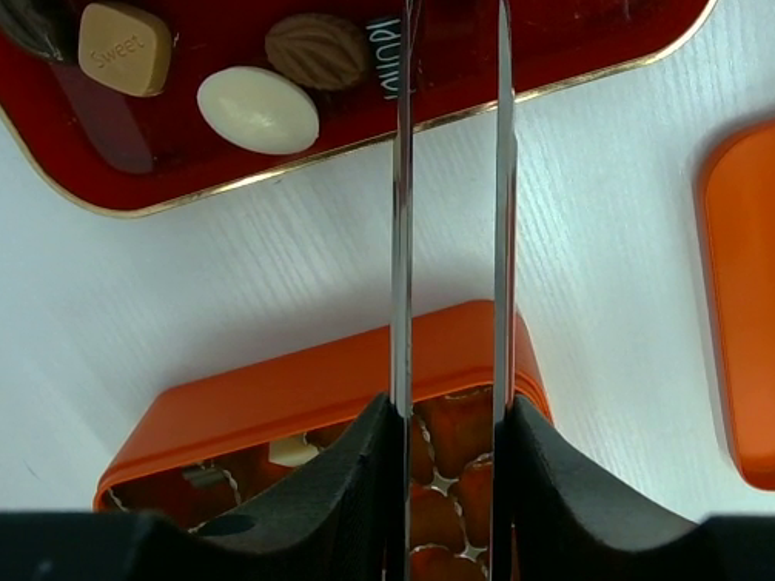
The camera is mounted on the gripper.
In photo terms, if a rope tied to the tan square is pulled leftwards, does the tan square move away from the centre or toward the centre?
away from the centre
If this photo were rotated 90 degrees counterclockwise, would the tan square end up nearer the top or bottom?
bottom
